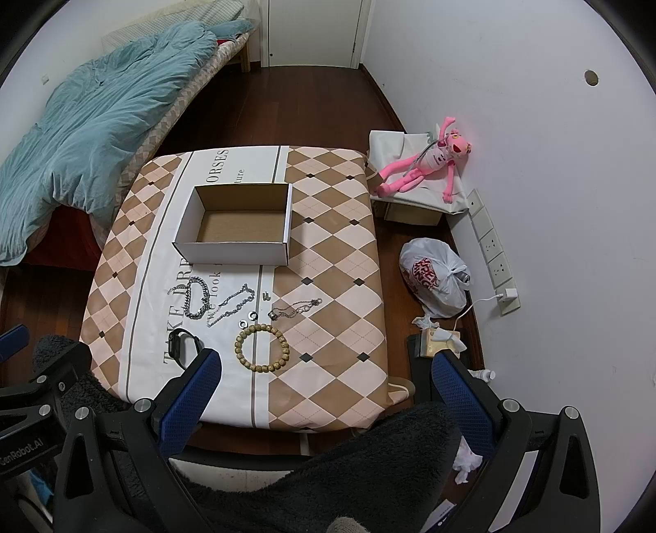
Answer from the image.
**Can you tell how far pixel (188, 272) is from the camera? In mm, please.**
The camera is 390 mm from pixel (188, 272).

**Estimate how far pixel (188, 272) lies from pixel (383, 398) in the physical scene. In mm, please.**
roughly 377 mm

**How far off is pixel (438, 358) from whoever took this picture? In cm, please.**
I'd say 10.0 cm.

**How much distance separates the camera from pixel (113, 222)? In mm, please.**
Maybe 464 mm.

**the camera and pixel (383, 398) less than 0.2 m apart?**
no

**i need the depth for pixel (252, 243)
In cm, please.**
I'd say 34.5 cm.

